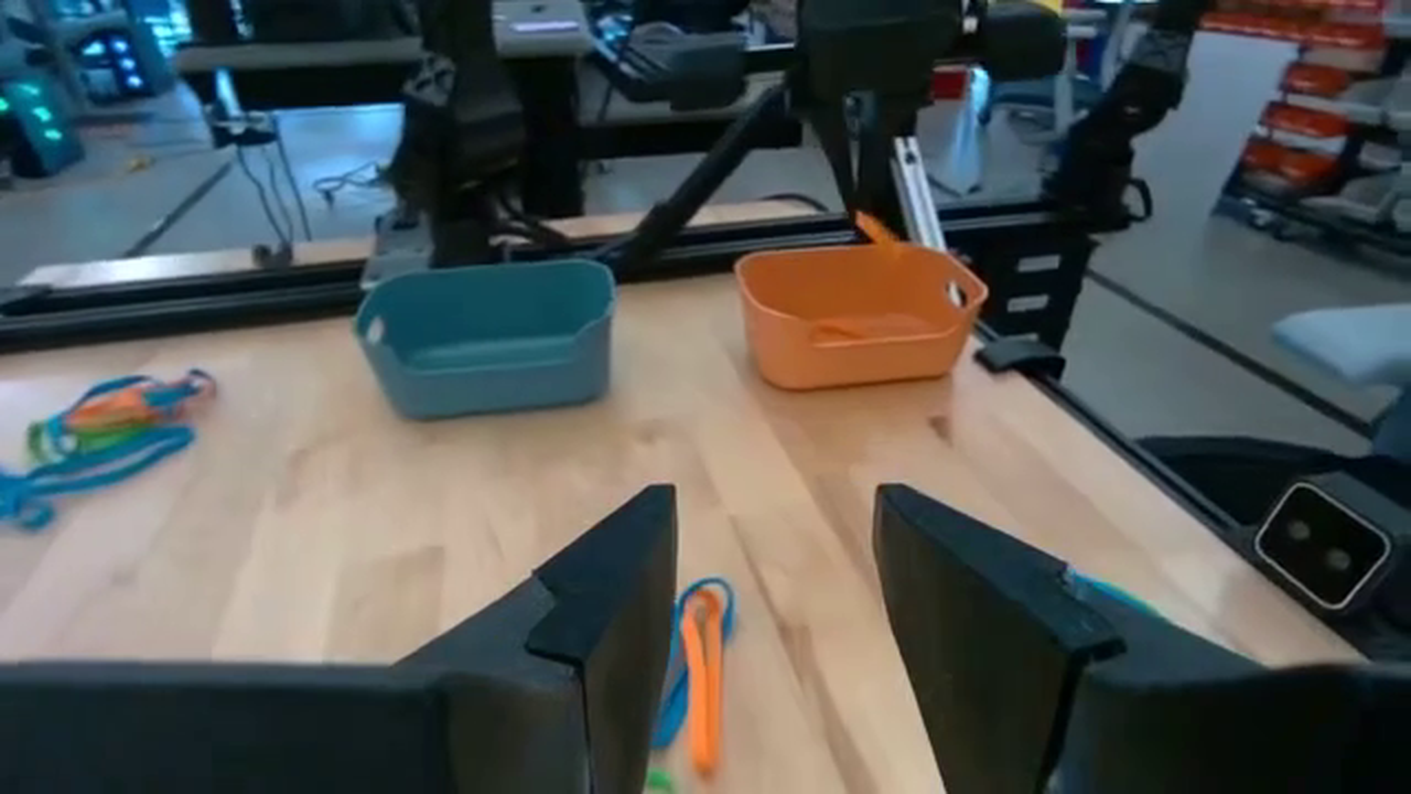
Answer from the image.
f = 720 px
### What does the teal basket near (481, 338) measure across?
roughly 139 mm

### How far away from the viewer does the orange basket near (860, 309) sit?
About 533 mm from the camera.

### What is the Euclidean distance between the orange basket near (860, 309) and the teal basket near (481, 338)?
My estimate is 275 mm.

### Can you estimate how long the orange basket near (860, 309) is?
Around 160 mm long.

